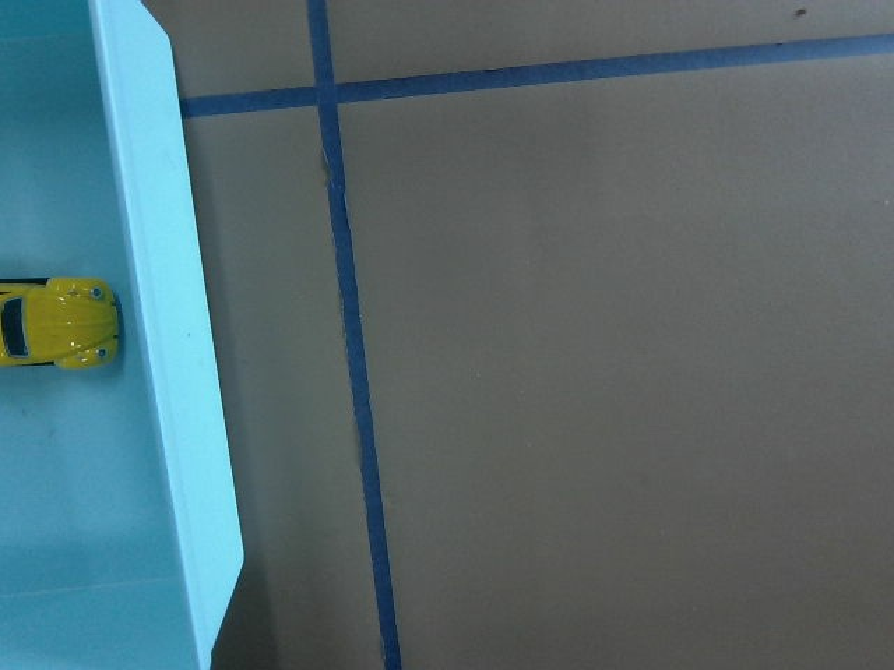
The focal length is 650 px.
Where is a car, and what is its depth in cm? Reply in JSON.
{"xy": [60, 320], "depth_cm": 33.4}
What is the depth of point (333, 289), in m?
0.366
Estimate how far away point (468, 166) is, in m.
0.361
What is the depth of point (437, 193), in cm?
36.2
